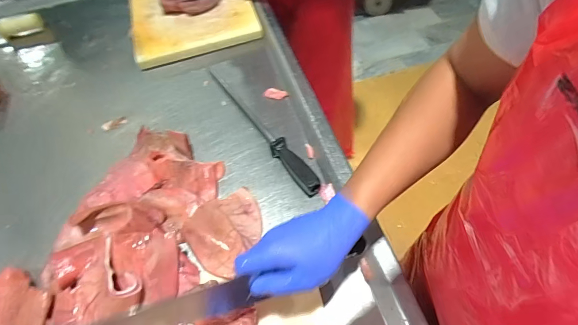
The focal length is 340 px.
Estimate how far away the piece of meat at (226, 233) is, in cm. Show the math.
Edges: (193, 254), (260, 209)
Real span ≈ 13.0 cm
Span in pixels = √((260 - 193)² + (254 - 209)²) = 81 px
Depth = focal length × real span / span in pixels = 340 × 13.0 / 81 = 54.6 cm
